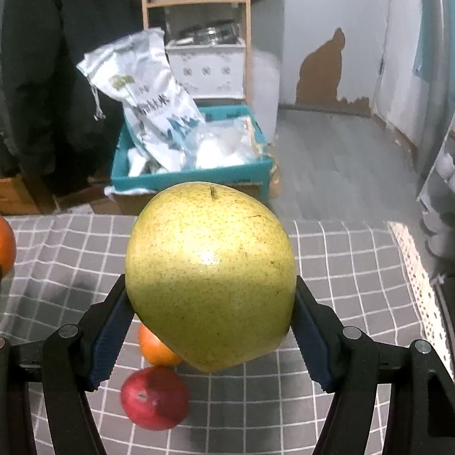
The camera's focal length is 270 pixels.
Which side should I shove the red apple from, left or right, so it slides out of the frame across the closer side edge?
(A) left (B) right
(B) right
Suppose the red apple gets nudged to the right in the picture; would it end up more centred?
(A) yes (B) no
(A) yes
